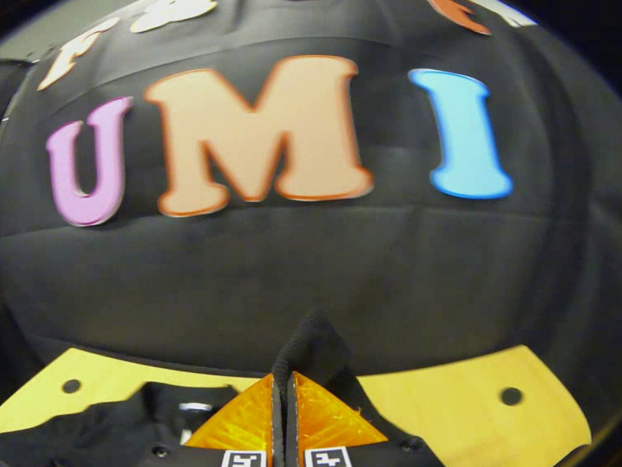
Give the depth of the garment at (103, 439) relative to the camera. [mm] 193
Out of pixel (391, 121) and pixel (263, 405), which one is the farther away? pixel (391, 121)
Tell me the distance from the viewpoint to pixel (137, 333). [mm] 489
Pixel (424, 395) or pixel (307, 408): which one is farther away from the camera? pixel (424, 395)
